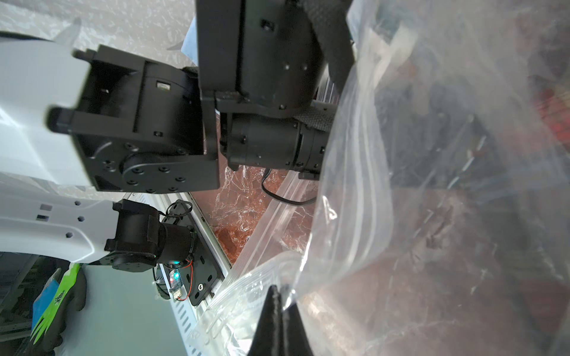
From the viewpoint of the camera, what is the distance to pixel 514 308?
172 mm

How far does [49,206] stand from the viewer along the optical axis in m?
0.208

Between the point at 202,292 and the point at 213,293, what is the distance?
0.021 meters

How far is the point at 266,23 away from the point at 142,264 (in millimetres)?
314

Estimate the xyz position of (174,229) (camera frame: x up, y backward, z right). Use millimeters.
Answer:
(-83, -350, -185)

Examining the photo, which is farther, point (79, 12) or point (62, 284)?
point (62, 284)

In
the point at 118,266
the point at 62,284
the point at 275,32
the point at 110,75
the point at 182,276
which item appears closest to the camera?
the point at 275,32

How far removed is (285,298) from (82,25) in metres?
0.585

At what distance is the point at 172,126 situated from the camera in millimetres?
117

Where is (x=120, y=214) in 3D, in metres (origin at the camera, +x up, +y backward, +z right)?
(-0.044, -0.266, -0.213)

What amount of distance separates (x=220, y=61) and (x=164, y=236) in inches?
12.22

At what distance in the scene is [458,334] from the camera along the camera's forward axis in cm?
18.3

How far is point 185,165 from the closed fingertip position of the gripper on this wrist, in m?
0.088

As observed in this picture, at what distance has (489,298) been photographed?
0.180 m

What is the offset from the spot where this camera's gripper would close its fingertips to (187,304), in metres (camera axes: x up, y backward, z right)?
(-0.153, -0.251, -0.161)

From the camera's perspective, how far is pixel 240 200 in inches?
14.33

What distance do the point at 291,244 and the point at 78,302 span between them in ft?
1.956

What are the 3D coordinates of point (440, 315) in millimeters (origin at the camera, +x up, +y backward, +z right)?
(-123, -192, 154)

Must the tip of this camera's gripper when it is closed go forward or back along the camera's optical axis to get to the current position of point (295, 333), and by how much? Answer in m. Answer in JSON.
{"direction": "back", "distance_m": 0.030}

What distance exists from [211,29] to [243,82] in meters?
0.026

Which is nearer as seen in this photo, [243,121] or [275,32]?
[275,32]

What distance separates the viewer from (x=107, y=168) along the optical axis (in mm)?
116

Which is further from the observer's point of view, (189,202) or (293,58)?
(189,202)

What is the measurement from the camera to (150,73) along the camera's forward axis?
0.402 feet

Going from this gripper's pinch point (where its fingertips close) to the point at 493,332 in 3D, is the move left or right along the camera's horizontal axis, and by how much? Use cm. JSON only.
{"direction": "right", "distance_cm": 18.5}

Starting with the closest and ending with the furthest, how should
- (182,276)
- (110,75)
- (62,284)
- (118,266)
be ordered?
(110,75) → (118,266) → (182,276) → (62,284)

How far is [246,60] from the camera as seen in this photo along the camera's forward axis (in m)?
0.101
